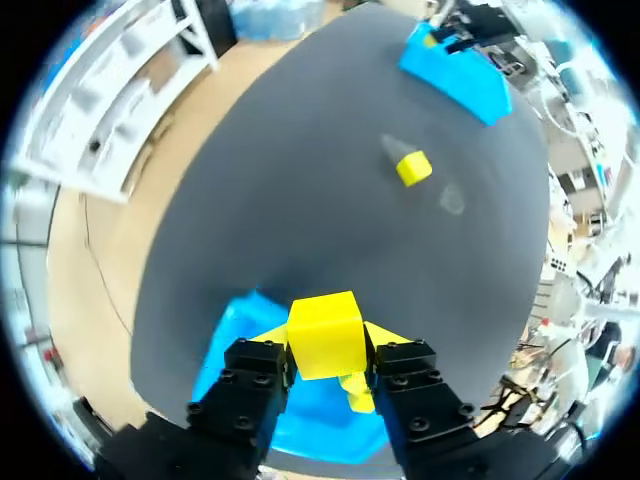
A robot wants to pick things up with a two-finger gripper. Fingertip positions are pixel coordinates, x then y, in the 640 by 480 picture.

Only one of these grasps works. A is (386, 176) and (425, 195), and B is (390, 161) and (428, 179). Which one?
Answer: B

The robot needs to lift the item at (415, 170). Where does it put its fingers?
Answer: [[399, 157], [421, 186]]

